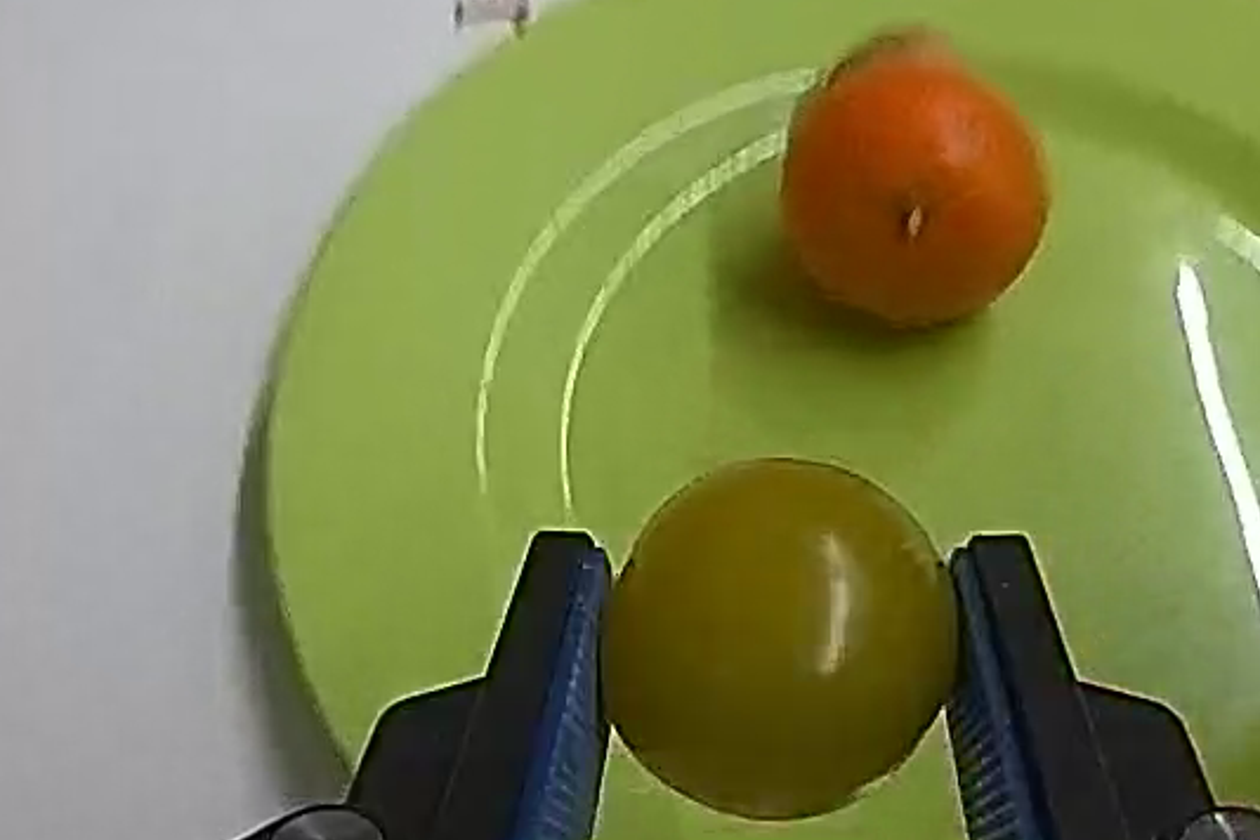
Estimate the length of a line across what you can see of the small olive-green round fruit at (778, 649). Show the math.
True span ~ 2.8 cm
Edges: (778, 461), (778, 817)
Apparent span = 817 - 461 = 356 px
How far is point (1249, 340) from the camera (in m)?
0.236
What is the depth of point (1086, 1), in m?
0.275
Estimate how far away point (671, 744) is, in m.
0.103
